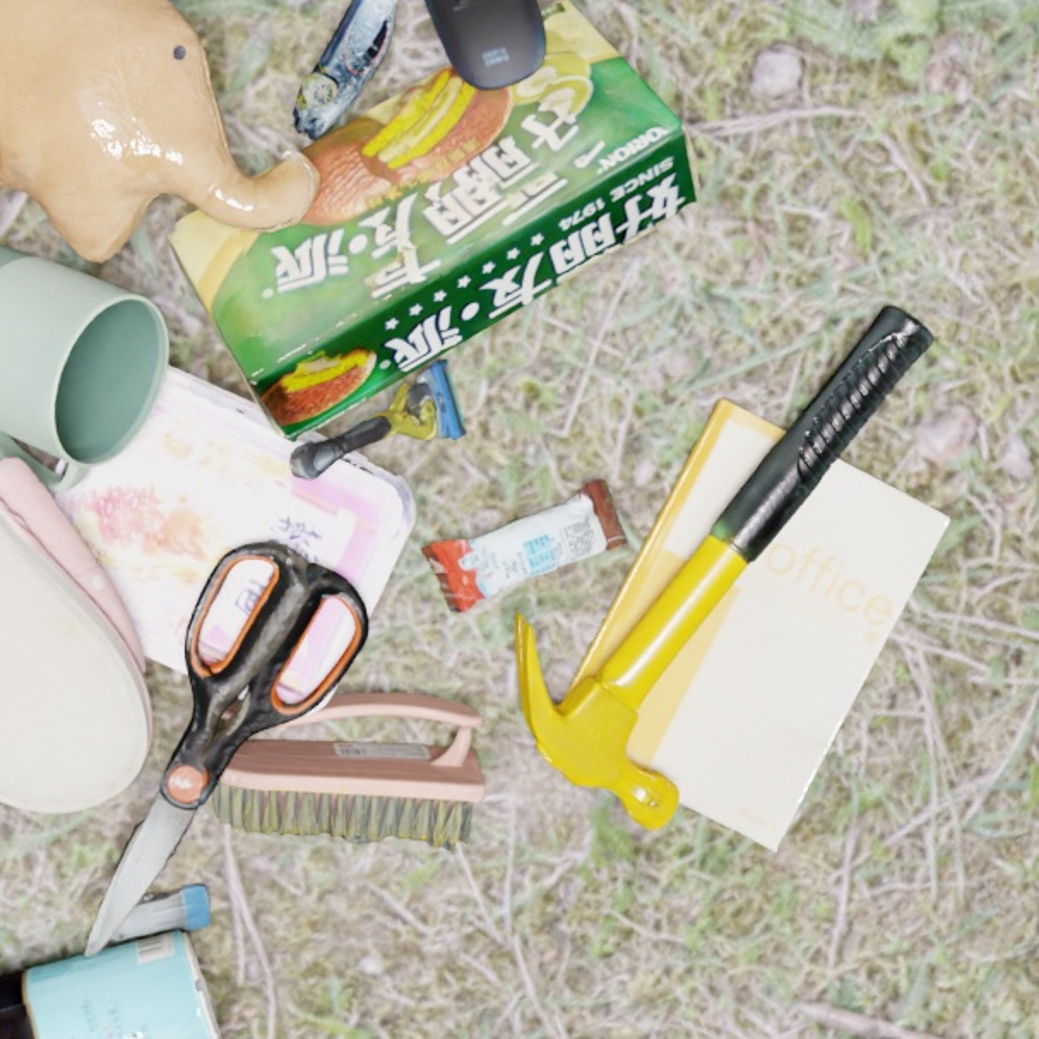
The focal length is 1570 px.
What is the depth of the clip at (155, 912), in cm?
84.0
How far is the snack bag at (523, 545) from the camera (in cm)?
83.1
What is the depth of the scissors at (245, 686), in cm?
77.3
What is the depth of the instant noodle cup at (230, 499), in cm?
80.5
